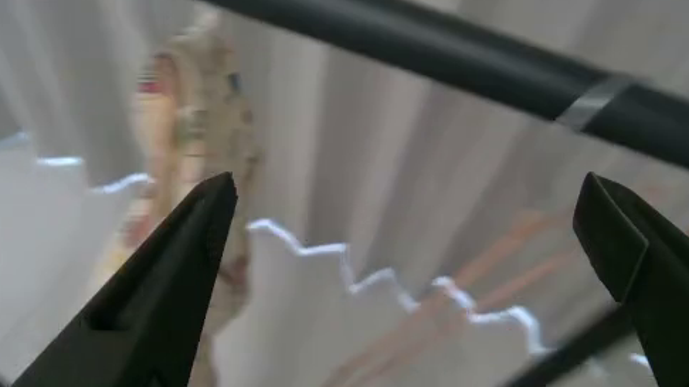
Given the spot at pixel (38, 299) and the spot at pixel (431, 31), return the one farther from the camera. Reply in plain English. The spot at pixel (38, 299).
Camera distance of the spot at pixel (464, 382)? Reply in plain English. Depth: 119.8 cm.
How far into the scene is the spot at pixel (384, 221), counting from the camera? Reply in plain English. The camera is 111.9 cm from the spot at pixel (384, 221).
